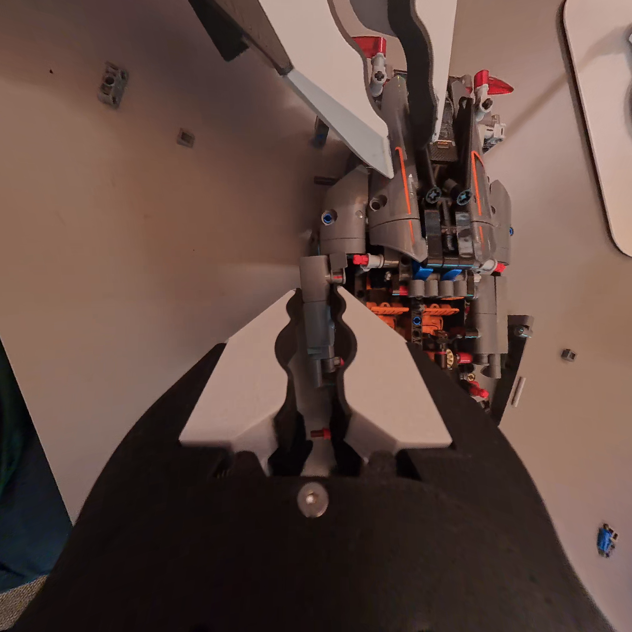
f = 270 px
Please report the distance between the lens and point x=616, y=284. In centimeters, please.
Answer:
23
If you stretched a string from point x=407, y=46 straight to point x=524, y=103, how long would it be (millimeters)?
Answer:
177
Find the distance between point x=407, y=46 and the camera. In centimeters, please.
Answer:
10
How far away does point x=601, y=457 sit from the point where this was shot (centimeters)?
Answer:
22
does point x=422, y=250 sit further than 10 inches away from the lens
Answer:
no
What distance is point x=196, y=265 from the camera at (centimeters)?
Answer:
17
